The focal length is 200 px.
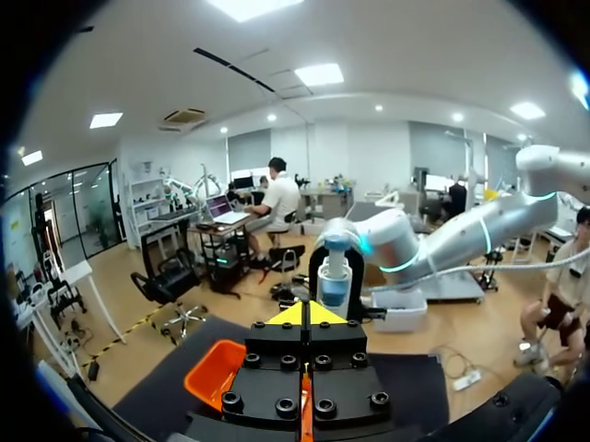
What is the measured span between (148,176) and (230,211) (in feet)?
10.034

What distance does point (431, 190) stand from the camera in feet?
12.638

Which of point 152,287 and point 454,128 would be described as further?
point 454,128

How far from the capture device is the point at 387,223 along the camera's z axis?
0.333 m

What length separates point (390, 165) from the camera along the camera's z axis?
14.134ft

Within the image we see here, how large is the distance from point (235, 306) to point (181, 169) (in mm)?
4203

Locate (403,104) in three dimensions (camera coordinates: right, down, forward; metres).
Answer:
(1.894, -2.418, 2.828)

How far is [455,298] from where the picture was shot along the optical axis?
4.817 feet

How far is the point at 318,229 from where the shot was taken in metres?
3.432

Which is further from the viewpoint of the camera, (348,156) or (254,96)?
(348,156)

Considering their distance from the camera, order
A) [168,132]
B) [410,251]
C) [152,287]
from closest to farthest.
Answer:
[410,251]
[152,287]
[168,132]

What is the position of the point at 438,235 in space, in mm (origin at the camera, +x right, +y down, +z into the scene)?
(271, 10, 331)

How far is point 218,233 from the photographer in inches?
61.37

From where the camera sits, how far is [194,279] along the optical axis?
1299mm

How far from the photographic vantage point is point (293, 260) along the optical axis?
1.728m

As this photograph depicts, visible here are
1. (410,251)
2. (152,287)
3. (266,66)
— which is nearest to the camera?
(410,251)

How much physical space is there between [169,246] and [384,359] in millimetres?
1385

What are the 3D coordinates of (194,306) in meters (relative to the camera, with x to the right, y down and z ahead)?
(-1.141, 0.786, 1.683)

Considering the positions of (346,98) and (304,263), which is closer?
(304,263)

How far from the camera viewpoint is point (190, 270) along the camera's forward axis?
129.6cm

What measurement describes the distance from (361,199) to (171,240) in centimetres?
438.4

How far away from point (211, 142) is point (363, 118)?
4430 millimetres

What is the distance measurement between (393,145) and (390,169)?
2.047 feet
